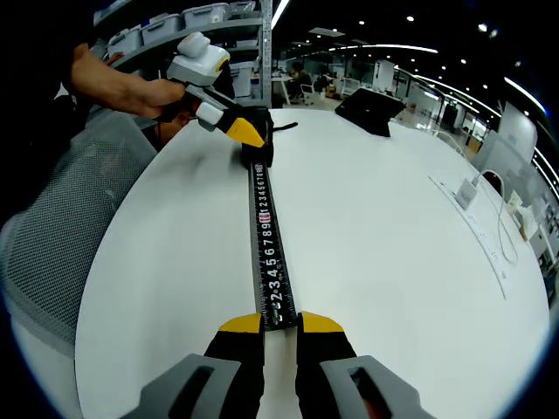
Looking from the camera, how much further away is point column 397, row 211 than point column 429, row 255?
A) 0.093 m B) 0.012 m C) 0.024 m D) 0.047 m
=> D
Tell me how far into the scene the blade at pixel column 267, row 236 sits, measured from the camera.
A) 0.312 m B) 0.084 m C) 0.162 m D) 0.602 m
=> C
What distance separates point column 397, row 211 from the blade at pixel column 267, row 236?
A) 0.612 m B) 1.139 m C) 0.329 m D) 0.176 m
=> D
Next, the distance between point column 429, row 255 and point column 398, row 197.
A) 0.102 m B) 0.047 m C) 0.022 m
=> A
